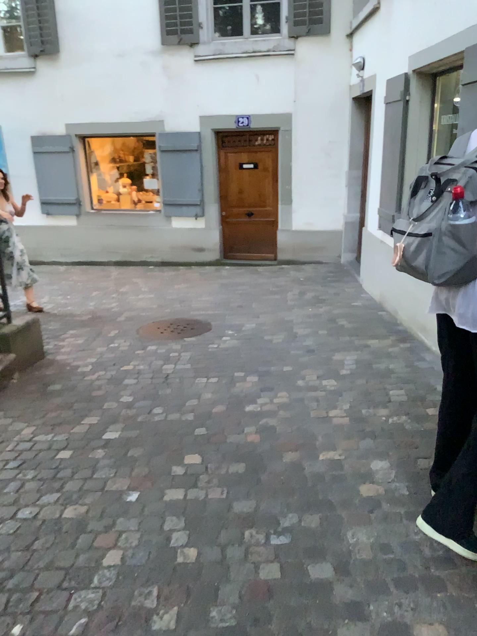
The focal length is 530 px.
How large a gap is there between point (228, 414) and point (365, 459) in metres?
0.92

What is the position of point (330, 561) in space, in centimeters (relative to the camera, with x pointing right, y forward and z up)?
(34, 193, -91)

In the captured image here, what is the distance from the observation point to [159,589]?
185 centimetres

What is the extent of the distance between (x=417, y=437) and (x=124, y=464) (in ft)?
4.97

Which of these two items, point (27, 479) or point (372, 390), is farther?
point (372, 390)

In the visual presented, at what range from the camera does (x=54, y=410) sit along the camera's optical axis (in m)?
3.44

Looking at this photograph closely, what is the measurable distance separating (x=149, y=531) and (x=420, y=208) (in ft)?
5.30

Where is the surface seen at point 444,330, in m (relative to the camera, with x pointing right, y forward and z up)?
(0.75, 1.92, -0.07)

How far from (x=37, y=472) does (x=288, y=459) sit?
127cm

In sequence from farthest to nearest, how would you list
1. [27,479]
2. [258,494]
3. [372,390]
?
[372,390] > [27,479] > [258,494]

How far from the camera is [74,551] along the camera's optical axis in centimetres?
208

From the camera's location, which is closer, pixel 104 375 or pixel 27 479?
pixel 27 479

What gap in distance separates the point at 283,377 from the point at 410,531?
1.77 meters

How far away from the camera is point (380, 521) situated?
2.13 metres

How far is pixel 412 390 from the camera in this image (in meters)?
3.37

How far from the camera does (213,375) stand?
3885mm

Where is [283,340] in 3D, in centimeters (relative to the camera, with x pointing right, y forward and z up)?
(40, 461, -25)

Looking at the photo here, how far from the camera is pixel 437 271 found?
165 centimetres

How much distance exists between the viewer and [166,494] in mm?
2420

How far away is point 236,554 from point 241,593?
0.20 metres

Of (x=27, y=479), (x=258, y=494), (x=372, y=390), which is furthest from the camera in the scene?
(x=372, y=390)

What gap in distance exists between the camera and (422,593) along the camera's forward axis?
5.77ft
